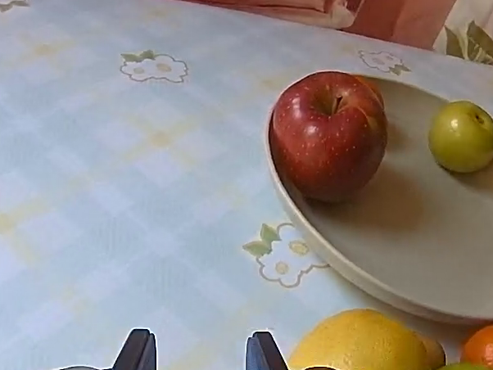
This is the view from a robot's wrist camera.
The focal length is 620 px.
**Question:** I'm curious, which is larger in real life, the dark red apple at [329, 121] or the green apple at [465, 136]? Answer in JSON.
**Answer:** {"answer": "dark red apple"}

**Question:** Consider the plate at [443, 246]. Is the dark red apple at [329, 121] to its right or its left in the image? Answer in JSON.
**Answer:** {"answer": "left"}

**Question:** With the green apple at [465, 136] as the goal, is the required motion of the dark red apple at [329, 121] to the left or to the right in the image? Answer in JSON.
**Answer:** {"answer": "right"}

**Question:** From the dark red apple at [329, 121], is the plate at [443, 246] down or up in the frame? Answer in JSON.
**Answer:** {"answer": "down"}

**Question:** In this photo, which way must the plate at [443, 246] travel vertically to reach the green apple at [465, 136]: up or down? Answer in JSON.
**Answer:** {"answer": "up"}

